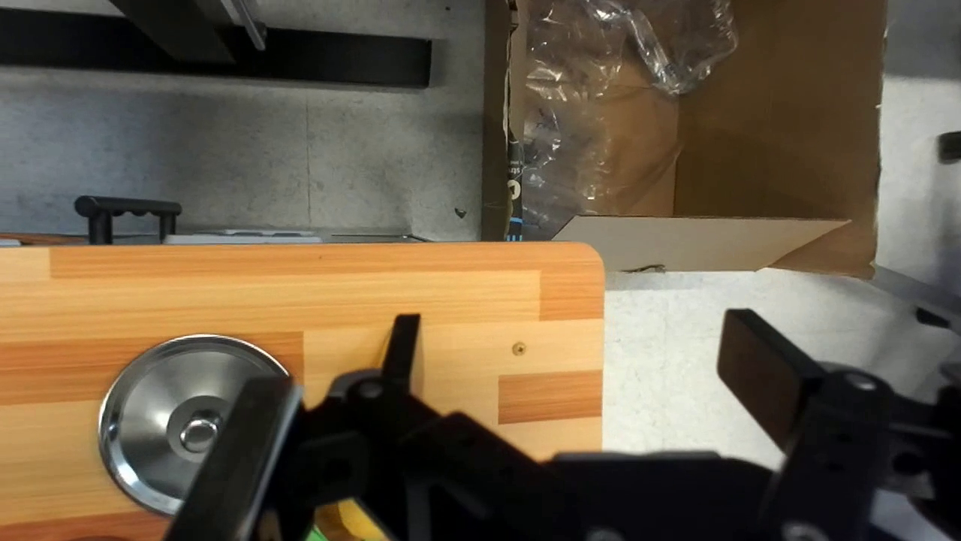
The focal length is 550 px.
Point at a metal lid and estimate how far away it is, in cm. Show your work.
Location: (171, 395)
Endpoints: (115, 482), (232, 338)
Apparent size = √((232 - 115)² + (482 - 338)²) = 186 px
Actual size ≈ 8.8 cm
Depth = focal length · actual size / apparent size = 550 · 8.8 / 186 = 26.0 cm
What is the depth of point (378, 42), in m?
0.795
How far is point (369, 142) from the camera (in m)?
0.827
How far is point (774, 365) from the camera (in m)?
0.134
